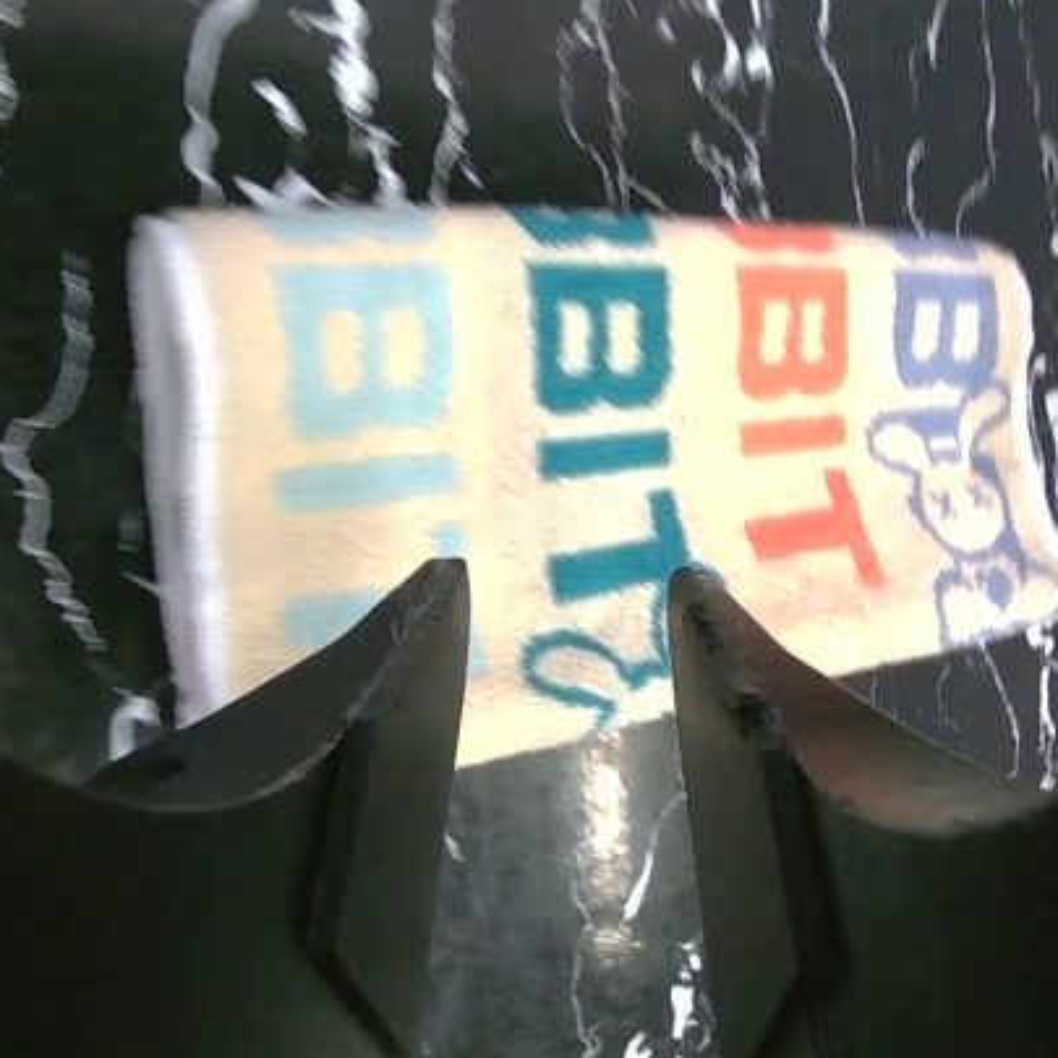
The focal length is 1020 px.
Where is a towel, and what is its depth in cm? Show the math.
Position in the image: (573, 403)
Opposite edges: (596, 215), (606, 726)
Size in the image = √((606 - 596)² + (726 - 215)²) = 511 px
Real size ≈ 12.1 cm
Distance from the camera = focal length × real size / size in the image = 1020 × 12.1 / 511 = 24.2 cm
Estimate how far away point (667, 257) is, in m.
0.252
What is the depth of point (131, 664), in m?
0.214
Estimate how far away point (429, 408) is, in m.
0.220
